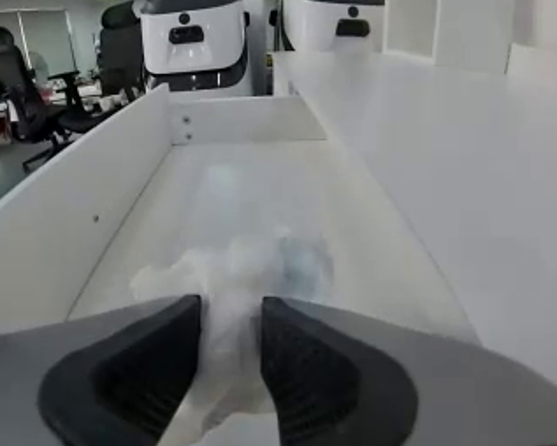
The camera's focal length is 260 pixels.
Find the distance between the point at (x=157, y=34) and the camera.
about 0.95 m

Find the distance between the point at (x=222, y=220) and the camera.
about 0.29 m

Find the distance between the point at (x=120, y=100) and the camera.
about 1.39 m

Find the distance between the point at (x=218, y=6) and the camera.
about 0.92 m

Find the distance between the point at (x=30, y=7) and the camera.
about 2.69 m

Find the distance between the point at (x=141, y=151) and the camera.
about 0.32 m

